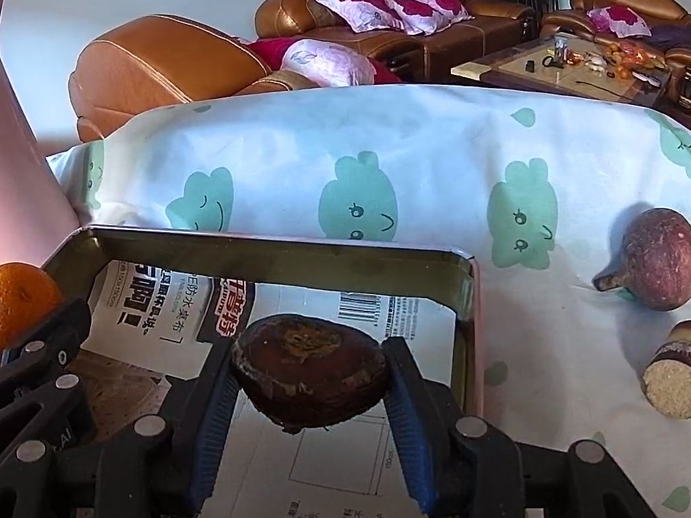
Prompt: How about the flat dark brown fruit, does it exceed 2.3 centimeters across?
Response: Yes.

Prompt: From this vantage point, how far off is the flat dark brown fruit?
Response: 9.4 centimeters.

